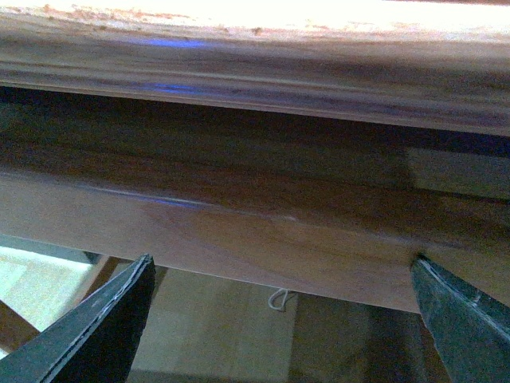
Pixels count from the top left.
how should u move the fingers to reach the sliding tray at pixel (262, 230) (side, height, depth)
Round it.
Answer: Left: 1 cm; up: 1 cm; forward: 1 cm
